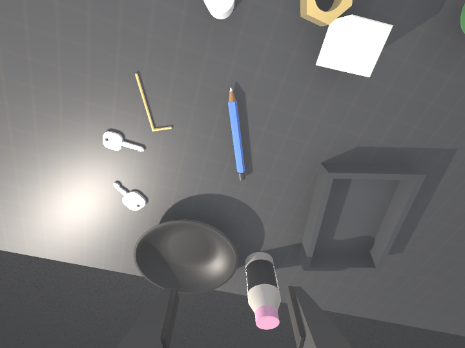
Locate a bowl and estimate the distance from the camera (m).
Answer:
[185,256], 0.366 m

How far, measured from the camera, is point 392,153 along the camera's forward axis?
0.952 feet

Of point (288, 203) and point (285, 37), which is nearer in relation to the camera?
point (285, 37)

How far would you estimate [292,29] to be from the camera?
22.5 centimetres

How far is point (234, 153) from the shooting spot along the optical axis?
0.943 feet

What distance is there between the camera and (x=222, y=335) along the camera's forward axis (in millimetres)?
2165

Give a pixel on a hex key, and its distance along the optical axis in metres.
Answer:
(146,108), 0.257 metres

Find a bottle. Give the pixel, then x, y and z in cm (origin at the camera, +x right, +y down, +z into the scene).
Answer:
(262, 289), at (4.1, 15.5, 31.2)

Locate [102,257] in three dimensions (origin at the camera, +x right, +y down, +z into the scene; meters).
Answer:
(-0.206, 0.133, 0.370)

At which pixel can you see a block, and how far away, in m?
[353,44], 0.192 m

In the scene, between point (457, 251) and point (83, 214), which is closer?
point (83, 214)

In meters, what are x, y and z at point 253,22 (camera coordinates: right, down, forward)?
(0.021, -0.145, 0.222)

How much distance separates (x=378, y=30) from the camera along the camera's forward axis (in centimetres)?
18.7

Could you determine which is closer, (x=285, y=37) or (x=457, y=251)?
(x=285, y=37)

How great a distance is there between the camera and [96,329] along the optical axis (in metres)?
2.082

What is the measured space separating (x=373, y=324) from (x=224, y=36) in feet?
8.952

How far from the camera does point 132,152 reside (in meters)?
0.285

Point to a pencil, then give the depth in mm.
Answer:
(236, 135), 266 mm

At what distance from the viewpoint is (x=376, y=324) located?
2.106 meters

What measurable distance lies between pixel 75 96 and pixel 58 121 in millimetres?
40
